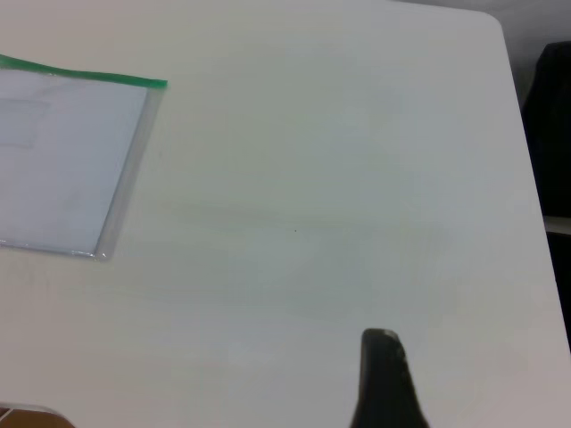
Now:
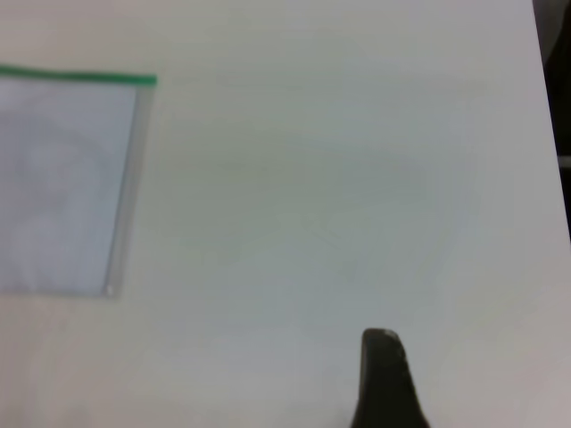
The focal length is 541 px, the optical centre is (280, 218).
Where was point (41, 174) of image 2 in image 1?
[48, 150]
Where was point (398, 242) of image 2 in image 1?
[383, 233]
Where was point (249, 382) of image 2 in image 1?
[230, 349]
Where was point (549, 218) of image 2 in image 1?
[524, 224]
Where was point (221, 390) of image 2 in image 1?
[202, 355]
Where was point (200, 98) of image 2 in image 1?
[205, 101]
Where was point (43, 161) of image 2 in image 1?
[51, 140]
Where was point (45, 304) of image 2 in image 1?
[34, 262]
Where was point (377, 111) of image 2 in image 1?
[367, 125]
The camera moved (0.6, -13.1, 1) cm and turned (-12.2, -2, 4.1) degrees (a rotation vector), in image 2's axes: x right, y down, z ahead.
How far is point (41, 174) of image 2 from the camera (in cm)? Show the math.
In image 1: (48, 150)
Lens distortion: small
With the camera's turn undone = (48, 150) rotated by (12.2, 2, -4.1) degrees = (51, 47)
Parallax in y = 47 - 174 = -127 px
Pixels from centre = 47 - 218 = -171 px
Depth = (focal length × move down - pixels from centre × move ahead) / parallax = (541 × (-13.1) - (-171) × 1) / (-127) = (-7087.1 - (-171)) / (-127) = -6916.1 / (-127) = 54.5 cm
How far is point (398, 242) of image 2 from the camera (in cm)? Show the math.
In image 1: (383, 233)
Lens distortion: small
With the camera's turn undone = (383, 233) rotated by (12.2, 2, -4.1) degrees = (401, 108)
Parallax in y = 108 - 242 = -134 px
Pixels from centre = 108 - 218 = -110 px
Depth = (focal length × move down - pixels from centre × move ahead) / parallax = (541 × (-13.1) - (-110) × 1) / (-134) = (-7087.1 - (-110)) / (-134) = -6977.1 / (-134) = 52.1 cm
